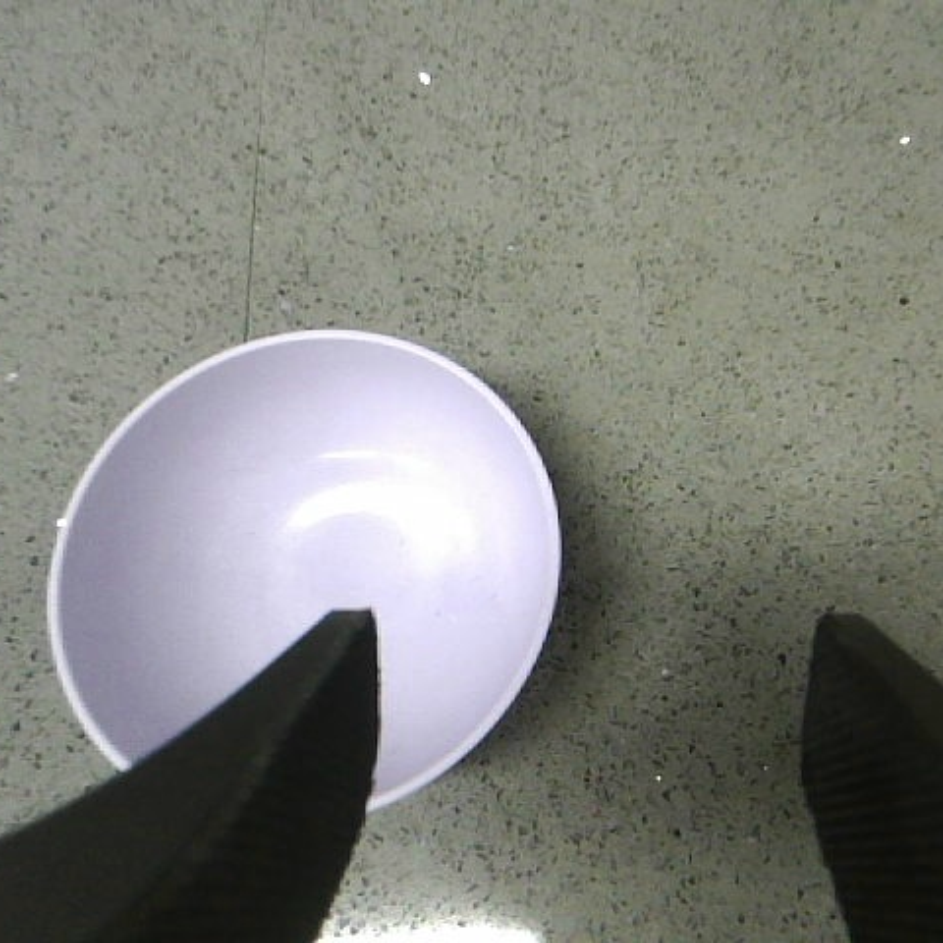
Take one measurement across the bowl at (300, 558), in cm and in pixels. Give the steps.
Real span ≈ 13.6 cm
Edge pixels: (60, 521), (555, 598)
Span in pixels = √((555 - 60)² + (598 - 521)²) = 501 px
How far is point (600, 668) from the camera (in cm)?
30.5
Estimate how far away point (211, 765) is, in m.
0.08
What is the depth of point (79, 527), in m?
0.27
